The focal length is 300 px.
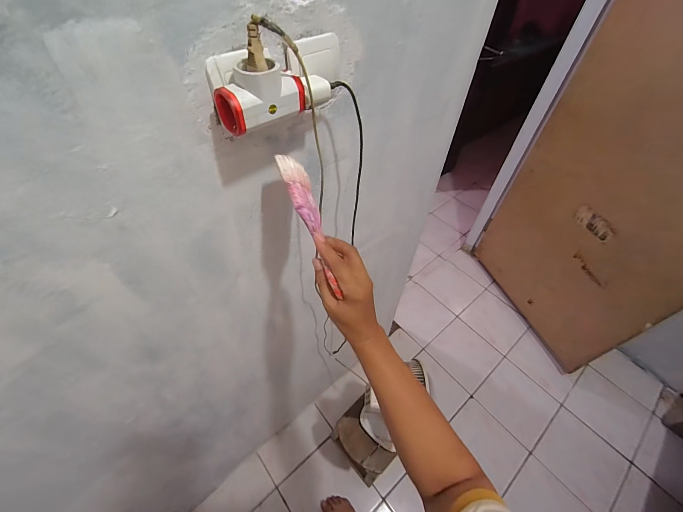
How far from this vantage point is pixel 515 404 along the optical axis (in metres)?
1.45

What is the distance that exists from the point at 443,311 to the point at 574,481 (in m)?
0.89

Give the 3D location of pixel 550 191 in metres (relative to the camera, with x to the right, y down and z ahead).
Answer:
(0.988, -0.306, 1.420)

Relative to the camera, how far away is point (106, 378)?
49.0 centimetres

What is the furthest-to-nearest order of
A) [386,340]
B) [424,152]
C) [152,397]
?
[424,152] → [152,397] → [386,340]

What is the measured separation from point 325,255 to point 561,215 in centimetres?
143.1

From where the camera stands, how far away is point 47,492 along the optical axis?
567 mm

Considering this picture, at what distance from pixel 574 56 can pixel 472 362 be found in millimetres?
1437

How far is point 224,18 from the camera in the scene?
11.83 inches

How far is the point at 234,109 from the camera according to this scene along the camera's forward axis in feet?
1.00

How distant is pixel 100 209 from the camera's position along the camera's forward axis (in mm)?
328

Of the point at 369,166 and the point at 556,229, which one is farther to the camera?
the point at 556,229

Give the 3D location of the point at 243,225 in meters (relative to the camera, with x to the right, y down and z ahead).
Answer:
(-0.156, -0.049, 0.479)

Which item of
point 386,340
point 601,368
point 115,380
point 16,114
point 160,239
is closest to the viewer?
point 16,114

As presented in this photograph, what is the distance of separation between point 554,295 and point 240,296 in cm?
150.9

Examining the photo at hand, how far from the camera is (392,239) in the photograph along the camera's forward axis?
93.4cm

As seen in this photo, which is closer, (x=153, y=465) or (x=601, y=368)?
(x=153, y=465)

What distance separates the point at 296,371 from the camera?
102.2 centimetres

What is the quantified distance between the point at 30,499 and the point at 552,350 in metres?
1.96

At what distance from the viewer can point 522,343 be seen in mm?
1645

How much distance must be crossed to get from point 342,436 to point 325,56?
3.421 ft

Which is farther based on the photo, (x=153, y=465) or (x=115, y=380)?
(x=153, y=465)

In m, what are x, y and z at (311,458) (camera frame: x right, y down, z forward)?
(-0.128, 0.858, 1.275)
